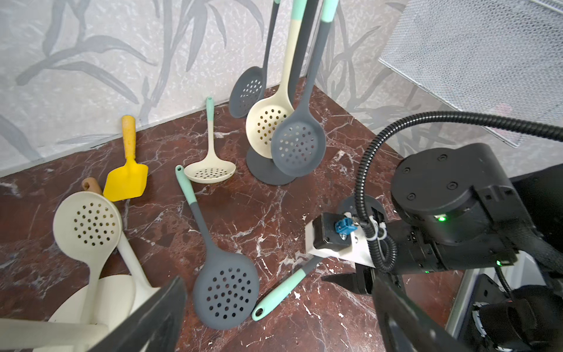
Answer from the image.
1. what's the gap in depth from the spot at pixel 143,229 to the spot at pixel 202,167
(Unit: centimetres) Number only.
8.5
2. Does the spot at pixel 203,269 lie beyond 13 cm of the camera? Reply YES or NO.
YES.
3. Check whether the spot at pixel 137,33 lies at a greater depth than the spot at pixel 248,299. Reply YES or NO.
YES.
4. Compute the depth of the spot at pixel 137,97 in camera coordinates. (Unit: centimetres) Number only.
45.7
5. Find the depth of the spot at pixel 162,124. (Unit: centimetres) Number only.
49.7
